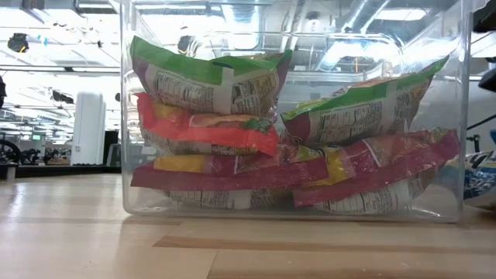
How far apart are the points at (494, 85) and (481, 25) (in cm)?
8.9
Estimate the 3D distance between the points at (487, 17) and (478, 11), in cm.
1.1
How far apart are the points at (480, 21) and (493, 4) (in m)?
0.018
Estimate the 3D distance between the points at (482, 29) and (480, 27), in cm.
0.2
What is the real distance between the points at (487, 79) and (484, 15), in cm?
8.5
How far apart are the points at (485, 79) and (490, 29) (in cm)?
6.4
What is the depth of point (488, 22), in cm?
21.8
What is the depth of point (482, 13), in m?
0.214
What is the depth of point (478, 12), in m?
0.220
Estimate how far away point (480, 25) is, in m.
0.224
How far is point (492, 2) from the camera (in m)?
0.202
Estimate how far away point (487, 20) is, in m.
0.217
